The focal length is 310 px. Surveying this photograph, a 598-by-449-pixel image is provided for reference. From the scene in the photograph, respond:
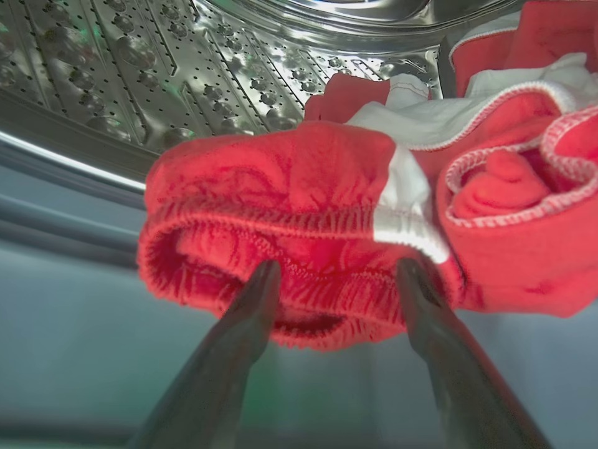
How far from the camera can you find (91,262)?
4.80 inches

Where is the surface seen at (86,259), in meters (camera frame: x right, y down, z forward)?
(-0.079, 0.013, 0.122)

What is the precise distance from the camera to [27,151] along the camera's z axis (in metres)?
0.12

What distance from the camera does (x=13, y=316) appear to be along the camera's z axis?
103mm

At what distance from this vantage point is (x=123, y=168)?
142 millimetres

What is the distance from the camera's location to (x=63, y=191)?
0.413 feet

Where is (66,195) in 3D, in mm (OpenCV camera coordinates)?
(-89, -11, 125)

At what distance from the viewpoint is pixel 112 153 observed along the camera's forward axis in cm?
14.6

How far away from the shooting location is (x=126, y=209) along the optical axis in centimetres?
13.5

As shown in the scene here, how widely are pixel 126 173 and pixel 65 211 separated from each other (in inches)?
1.12

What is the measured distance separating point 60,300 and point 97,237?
0.03 metres

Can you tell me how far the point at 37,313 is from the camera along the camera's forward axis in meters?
0.11

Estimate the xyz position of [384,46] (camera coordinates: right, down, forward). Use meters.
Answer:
(0.082, -0.172, 0.279)

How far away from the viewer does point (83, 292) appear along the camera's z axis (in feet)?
0.39
